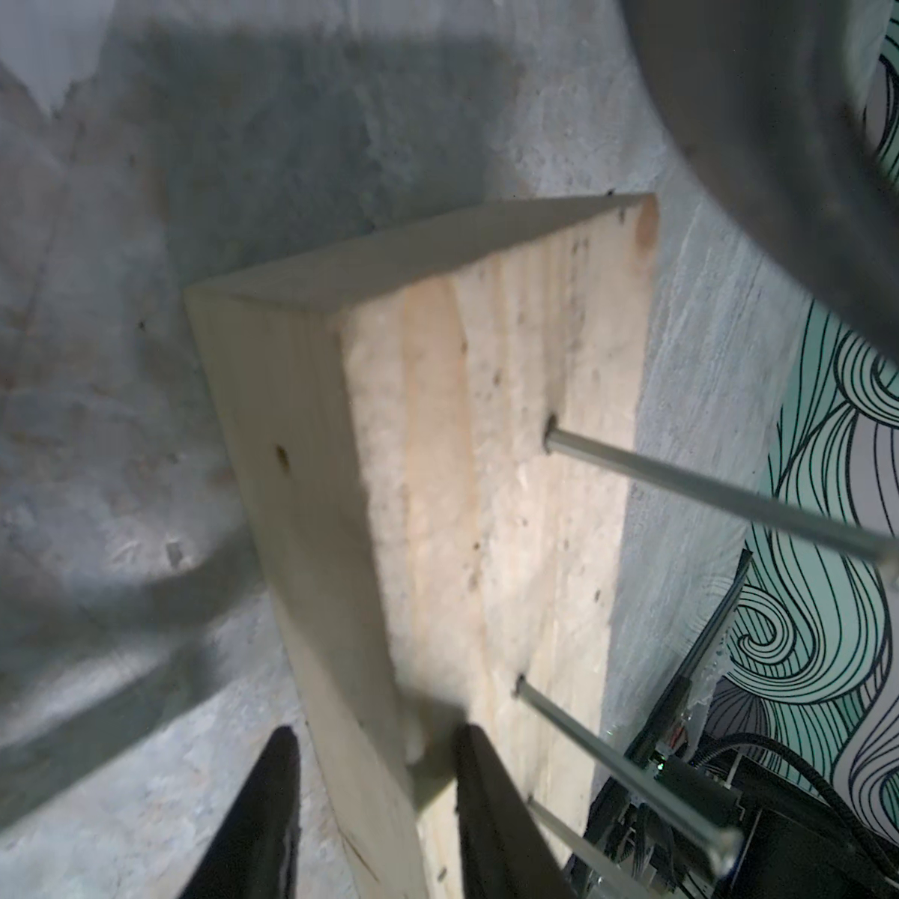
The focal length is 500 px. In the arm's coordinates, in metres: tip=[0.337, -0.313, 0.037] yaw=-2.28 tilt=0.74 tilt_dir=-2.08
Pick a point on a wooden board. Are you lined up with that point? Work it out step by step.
Wooden board: at (397, 353)
Where the gripper would land if lowered straight down: (375, 744)
Gap right in the picture ≈ -0.008 m, after correcting for the viewing angle (in raw pixels, the point is right of the landing spot)
Gap up in the picture ≈ 0.071 m
Picture right, in the arm's axes = (cos(yaw), sin(yaw)) = (cos(-2.28), sin(-2.28)) = (-0.651, -0.759)
Picture up, in the arm's axes = (-sin(yaw), cos(yaw)) = (0.759, -0.651)
Move = gap right × picture right + gap up × picture up = -0.008 × (-0.651, -0.759) + 0.071 × (0.759, -0.651) = (0.059, -0.040) m
Goal = tip + move = (0.337, -0.313) + (0.059, -0.040) = (0.396, -0.353) m
Length of the move = √(0.059² + (-0.040)²) = 0.071 m
Lined up (within 0.02 m)? 0.071 ≥ 0.02, so no
